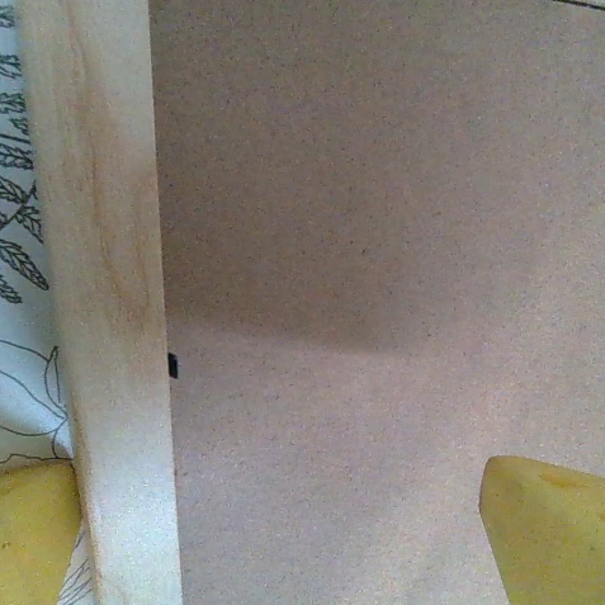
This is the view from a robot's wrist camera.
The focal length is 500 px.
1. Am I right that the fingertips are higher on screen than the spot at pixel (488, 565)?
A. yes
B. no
A
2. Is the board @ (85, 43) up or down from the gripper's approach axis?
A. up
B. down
A
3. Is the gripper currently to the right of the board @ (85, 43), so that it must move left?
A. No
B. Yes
B
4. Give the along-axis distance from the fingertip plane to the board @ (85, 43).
0.007 m
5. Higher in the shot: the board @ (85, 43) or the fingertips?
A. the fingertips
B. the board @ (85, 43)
B
